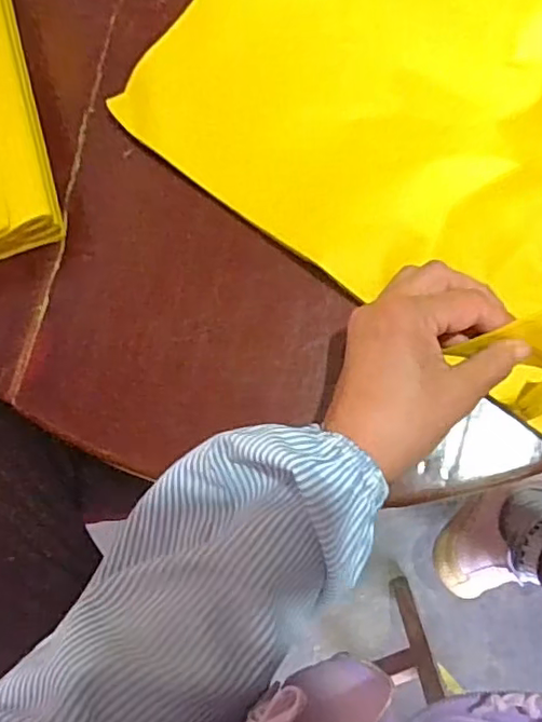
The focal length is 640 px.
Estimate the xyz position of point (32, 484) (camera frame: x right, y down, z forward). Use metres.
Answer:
(-0.155, 0.083, 0.419)

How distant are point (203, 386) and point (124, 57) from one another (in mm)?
227

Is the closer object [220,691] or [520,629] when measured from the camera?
[220,691]

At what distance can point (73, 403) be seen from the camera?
421 millimetres

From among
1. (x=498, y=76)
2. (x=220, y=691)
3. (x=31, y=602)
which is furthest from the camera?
(x=498, y=76)

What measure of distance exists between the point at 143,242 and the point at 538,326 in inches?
9.90

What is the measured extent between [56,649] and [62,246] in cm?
26.5

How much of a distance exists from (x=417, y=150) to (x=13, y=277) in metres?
0.275

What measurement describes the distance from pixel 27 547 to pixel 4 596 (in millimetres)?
32

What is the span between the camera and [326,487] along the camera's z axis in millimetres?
294

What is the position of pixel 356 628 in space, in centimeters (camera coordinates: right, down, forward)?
(11.6, 36.3, 82.6)

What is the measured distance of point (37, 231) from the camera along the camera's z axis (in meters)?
0.423

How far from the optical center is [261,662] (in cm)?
27.6

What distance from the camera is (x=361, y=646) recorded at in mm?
818

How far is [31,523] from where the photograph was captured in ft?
1.282

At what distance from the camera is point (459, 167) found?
405 mm

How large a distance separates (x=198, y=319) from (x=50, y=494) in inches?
6.03

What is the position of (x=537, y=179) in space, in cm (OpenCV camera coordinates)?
(15.8, -10.5, 39.2)

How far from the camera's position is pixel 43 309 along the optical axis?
44.0 cm

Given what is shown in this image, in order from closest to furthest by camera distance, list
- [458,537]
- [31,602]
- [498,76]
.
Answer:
1. [31,602]
2. [498,76]
3. [458,537]

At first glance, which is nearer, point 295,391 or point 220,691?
point 220,691

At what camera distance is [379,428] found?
31.9 centimetres
